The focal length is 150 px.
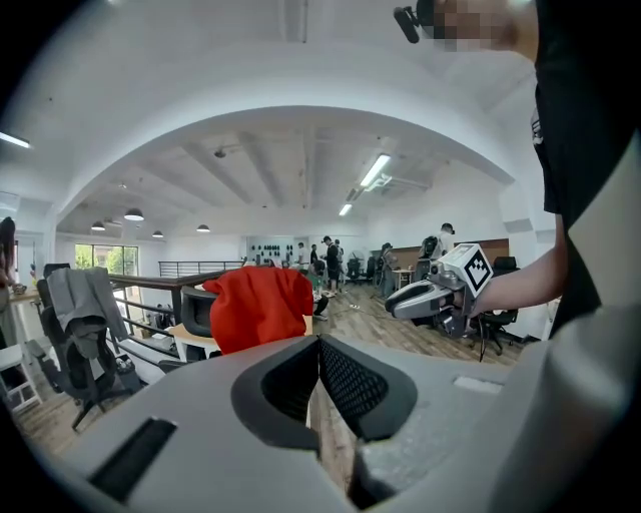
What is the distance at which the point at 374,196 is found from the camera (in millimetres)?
4445

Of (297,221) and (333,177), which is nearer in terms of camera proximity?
(333,177)

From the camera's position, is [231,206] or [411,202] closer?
[411,202]

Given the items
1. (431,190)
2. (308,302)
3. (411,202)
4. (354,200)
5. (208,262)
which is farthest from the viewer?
(208,262)

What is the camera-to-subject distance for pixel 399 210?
13.825 ft

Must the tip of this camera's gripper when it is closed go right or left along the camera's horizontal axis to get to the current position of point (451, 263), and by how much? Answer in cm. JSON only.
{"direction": "right", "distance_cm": 22.3}

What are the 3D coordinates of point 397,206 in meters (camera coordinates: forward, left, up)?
(4.292, -2.383, 1.597)

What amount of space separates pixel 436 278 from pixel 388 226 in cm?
516.7

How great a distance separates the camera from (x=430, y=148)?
1.082 meters

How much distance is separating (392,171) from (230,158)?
3.933m

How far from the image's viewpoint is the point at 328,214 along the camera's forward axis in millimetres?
5560

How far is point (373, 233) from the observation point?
5.892 metres

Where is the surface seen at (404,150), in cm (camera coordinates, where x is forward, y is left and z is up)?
(222.8, -153.1, 197.1)

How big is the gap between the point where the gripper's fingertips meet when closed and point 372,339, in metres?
2.278

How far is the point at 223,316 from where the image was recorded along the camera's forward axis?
203mm

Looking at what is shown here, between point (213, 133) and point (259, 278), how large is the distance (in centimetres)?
368.0

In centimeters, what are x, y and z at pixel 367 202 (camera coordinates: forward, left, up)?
(492.4, -160.3, 190.6)

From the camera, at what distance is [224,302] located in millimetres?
211

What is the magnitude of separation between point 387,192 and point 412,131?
11.531 ft

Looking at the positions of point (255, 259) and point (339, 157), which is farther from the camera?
point (255, 259)

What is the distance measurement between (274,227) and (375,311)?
4372 millimetres

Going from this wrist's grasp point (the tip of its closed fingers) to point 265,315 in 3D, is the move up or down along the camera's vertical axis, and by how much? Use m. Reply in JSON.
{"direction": "down", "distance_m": 0.040}

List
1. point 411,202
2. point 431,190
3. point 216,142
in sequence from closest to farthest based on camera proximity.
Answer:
point 216,142 < point 431,190 < point 411,202

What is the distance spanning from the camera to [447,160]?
2211mm

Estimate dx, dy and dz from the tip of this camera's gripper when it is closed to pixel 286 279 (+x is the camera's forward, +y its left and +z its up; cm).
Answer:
(17.6, 7.2, 1.3)

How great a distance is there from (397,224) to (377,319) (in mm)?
3061

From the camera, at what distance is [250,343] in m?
0.210
